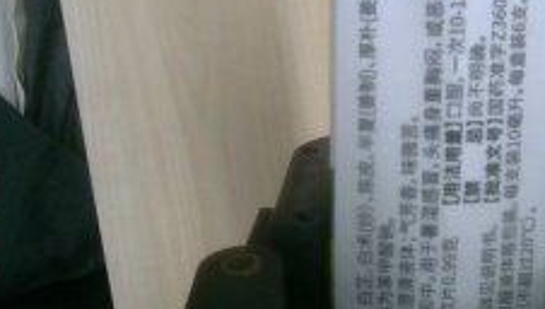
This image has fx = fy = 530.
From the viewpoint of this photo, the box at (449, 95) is 65 millimetres away.
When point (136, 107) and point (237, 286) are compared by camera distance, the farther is point (136, 107).
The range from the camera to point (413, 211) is 69 millimetres.
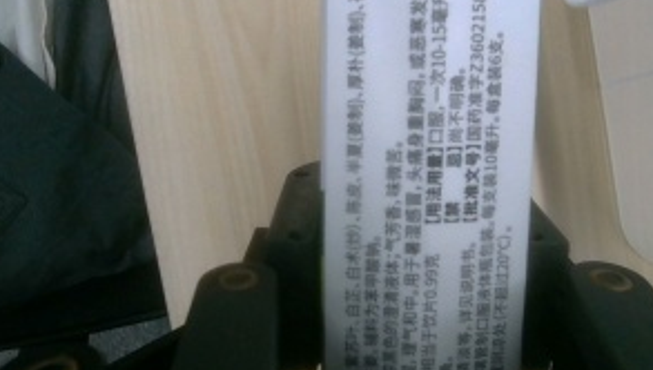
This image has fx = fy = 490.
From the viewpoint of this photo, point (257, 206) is 221 millimetres away.
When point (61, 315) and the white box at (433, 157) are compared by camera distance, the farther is point (61, 315).
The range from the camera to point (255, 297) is 69 millimetres.
